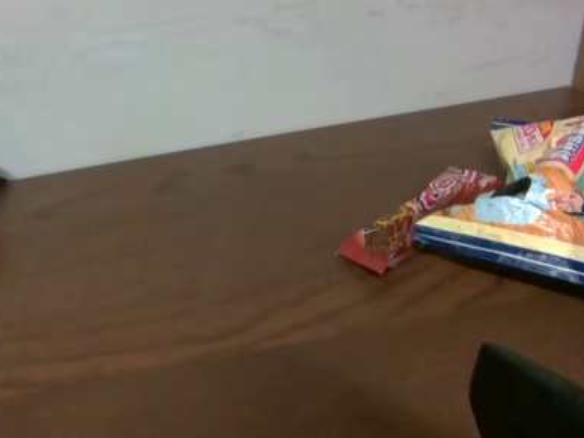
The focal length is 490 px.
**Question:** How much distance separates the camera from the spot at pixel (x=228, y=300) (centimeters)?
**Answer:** About 35.9 cm.

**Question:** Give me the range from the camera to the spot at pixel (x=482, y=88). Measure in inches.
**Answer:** 25.4 in, roughly.

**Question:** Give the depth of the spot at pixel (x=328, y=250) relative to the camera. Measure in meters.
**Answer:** About 0.405 m from the camera.

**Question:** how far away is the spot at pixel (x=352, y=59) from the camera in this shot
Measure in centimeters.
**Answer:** Somewhere near 58.0 cm.

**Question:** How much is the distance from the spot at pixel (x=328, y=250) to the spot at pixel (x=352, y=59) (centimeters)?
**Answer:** I'd say 27.6 cm.

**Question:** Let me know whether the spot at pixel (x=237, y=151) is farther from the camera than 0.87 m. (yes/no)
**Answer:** No.

